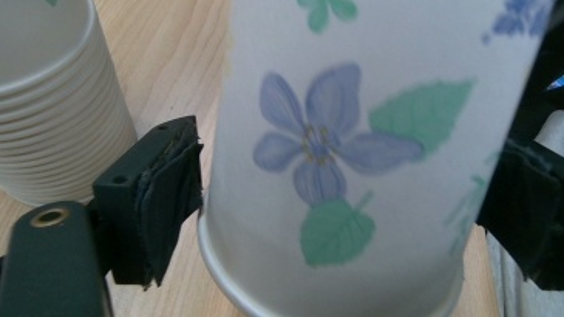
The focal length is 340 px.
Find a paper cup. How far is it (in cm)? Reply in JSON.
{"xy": [388, 33], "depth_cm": 4.9}
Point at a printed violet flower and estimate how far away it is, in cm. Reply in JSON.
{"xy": [317, 138], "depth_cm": 5.6}
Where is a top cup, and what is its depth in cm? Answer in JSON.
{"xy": [28, 14], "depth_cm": 9.9}
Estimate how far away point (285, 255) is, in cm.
6.7
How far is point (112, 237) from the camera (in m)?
0.068
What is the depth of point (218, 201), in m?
0.074
